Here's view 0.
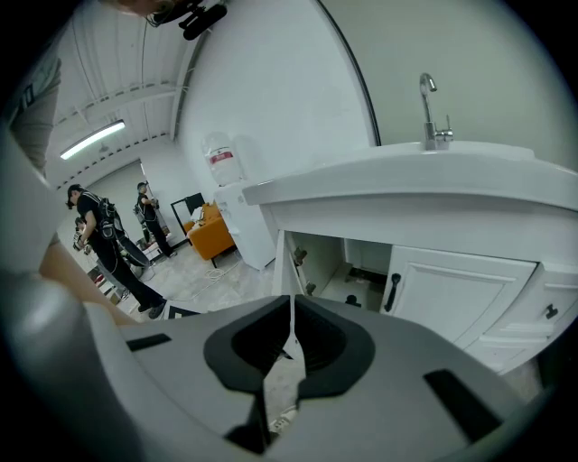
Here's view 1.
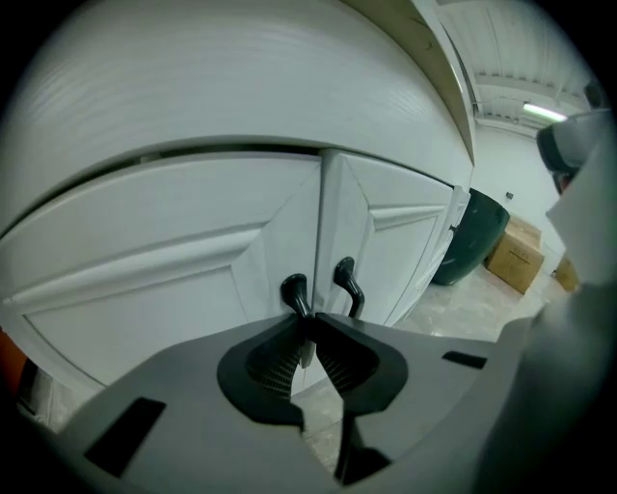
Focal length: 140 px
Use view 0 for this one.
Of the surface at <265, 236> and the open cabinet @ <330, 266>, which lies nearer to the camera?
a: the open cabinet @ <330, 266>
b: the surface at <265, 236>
a
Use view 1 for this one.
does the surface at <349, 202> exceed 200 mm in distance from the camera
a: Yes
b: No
b
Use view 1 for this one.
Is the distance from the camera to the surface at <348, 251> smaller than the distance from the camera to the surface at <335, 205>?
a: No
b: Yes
a
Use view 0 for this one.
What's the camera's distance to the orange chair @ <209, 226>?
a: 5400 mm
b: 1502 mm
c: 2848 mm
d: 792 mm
b
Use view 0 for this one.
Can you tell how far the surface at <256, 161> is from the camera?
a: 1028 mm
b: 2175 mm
a
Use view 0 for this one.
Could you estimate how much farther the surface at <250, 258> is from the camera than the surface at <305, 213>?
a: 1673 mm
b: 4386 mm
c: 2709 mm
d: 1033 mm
d
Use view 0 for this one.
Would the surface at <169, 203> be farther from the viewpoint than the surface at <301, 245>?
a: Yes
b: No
a
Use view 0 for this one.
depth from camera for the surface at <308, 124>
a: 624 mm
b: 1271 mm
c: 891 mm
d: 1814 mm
a
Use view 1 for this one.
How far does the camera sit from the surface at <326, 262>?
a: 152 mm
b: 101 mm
b
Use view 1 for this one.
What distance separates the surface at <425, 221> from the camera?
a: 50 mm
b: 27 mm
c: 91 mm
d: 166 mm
d
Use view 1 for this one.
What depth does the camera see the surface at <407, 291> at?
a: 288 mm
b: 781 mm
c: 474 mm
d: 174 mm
a
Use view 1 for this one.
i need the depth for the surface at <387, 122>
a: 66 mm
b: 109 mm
a
